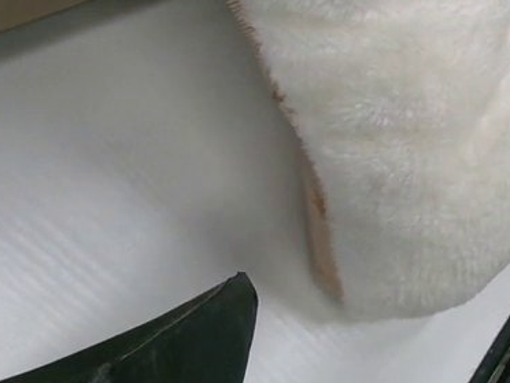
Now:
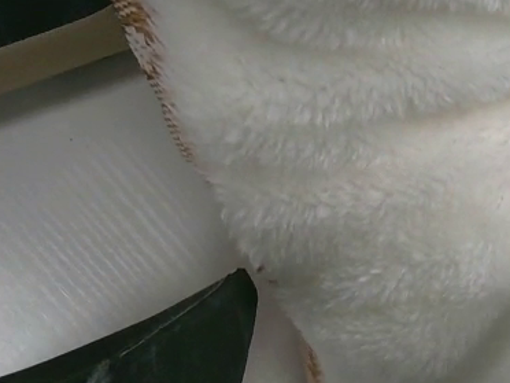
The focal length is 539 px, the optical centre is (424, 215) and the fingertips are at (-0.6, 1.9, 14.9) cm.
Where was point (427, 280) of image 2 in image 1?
[403, 110]
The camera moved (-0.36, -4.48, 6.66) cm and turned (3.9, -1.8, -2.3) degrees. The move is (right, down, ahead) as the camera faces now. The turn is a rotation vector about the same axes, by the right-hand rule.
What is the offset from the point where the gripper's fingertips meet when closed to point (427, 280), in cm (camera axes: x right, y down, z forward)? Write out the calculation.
In image 1: (403, 110)
Lens distortion: small
Without the rotation = (403, 110) rotated by (-3.9, 1.8, 2.3) degrees = (424, 147)
Shift in y = 147 − 280 = -133 px
Pixels from centre = 147 − 215 = -68 px
Depth = (focal length × move down − pixels from centre × move ahead) / shift = (539 × (-4.48) − (-68) × 6.66) / (-133) = (-2414.72 − (-452.88)) / (-133) = -1961.84 / (-133) = 14.8 cm
Right of the camera = (x − centre x) × depth / focal length = (427 − 424) × 14.8 / 539 = 0.1 cm
Down from the camera = (y − centre y) × depth / focal length = (280 − 215) × 14.8 / 539 = 1.8 cm
Offset = (right, down, depth) − fingertips = (0.1, 1.8, 14.8) − (-0.6, 1.9, 14.9) = (0.7, -0.1, -0.1) cm
Between the fingers? yes
